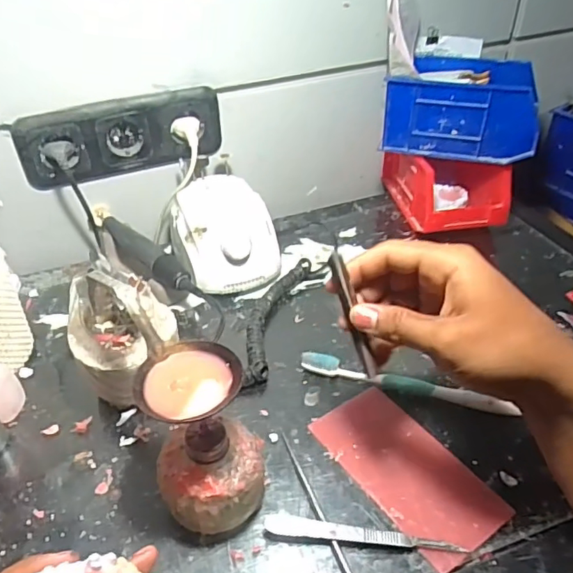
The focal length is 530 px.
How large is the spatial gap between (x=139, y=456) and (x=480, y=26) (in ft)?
2.218

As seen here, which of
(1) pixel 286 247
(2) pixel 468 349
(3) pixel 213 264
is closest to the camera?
(2) pixel 468 349

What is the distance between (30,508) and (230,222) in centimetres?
31.9

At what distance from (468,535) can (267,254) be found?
0.320 metres

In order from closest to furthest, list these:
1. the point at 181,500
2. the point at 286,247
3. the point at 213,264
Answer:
the point at 181,500
the point at 213,264
the point at 286,247

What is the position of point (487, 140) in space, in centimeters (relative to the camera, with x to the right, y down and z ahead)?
(21.8, -15.9, 58.8)

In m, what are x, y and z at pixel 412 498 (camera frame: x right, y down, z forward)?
(0.091, 0.153, 0.387)

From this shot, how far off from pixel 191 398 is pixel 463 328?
174mm

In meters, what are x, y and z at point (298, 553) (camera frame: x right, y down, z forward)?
(0.008, 0.182, 0.361)

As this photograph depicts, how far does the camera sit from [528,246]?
630 mm

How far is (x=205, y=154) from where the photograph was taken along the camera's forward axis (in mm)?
616

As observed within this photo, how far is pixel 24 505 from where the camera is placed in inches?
15.24

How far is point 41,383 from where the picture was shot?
0.480m

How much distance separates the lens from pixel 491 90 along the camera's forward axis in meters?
0.559

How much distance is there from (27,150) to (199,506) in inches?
16.11

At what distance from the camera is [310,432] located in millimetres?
436

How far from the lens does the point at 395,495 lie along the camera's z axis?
39.1 cm

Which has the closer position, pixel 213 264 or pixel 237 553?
pixel 237 553

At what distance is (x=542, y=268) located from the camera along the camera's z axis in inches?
23.15

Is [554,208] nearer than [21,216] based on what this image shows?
No

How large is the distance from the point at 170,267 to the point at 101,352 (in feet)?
0.480

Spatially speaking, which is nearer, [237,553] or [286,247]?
[237,553]

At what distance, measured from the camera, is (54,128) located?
1.787 ft
